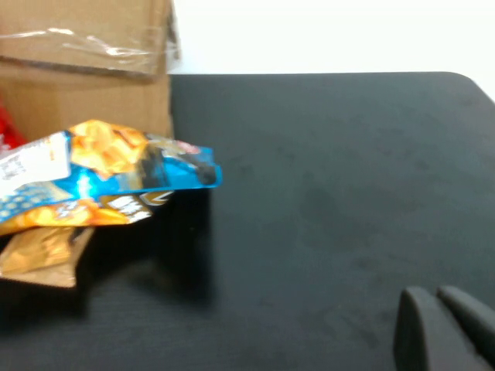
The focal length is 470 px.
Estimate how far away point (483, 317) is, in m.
0.097
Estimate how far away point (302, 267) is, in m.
0.394
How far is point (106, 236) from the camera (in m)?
0.402
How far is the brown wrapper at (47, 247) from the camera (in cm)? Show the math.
Real size ≈ 4.6 cm
Edge pixels: (47, 227), (47, 284)
Apparent size = 284 - 227 = 57 px
Depth = focal length * real size / apparent size = 470 * 4.6 / 57 = 37.9 cm
